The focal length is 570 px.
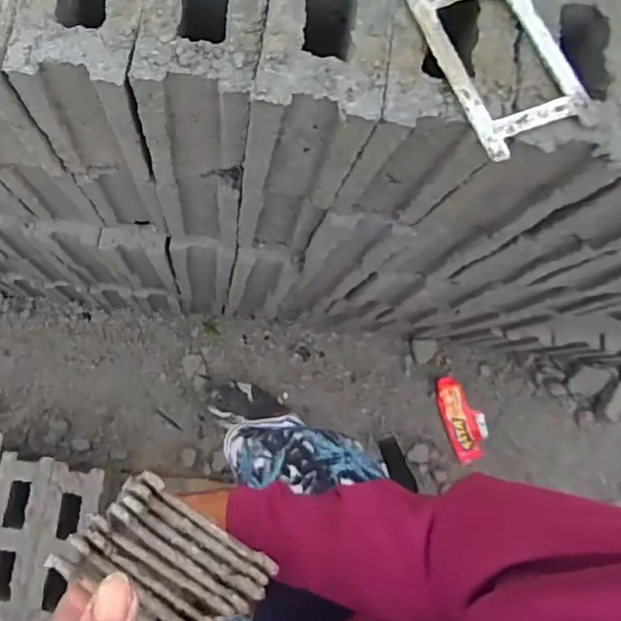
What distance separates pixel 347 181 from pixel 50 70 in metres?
0.279

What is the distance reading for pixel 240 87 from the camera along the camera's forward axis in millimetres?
416

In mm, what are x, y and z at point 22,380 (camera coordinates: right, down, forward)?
(-699, 170, 1296)

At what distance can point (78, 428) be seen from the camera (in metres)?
1.284

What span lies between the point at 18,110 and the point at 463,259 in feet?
1.750

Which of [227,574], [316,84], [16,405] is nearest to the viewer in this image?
[227,574]

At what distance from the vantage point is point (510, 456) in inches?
59.22

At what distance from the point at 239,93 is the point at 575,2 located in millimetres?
276

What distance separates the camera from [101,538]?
0.300 meters

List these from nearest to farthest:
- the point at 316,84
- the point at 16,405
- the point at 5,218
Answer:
1. the point at 316,84
2. the point at 5,218
3. the point at 16,405

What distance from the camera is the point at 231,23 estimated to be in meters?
0.430

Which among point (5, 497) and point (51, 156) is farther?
point (5, 497)

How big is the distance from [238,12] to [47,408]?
1.132 meters

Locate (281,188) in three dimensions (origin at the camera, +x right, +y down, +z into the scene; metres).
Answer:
(-0.034, -0.132, 0.602)

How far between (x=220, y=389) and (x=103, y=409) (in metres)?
0.287

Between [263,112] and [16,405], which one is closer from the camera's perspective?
[263,112]

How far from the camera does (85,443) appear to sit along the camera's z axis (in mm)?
1275

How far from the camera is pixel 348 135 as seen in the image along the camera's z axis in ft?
1.472

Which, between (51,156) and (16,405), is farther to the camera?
(16,405)

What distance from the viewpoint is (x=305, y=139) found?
485 millimetres

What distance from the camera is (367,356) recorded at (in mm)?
1452

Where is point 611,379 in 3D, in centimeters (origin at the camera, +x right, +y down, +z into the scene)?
(69.1, 15.1, 153.7)

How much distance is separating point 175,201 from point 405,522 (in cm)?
42.0
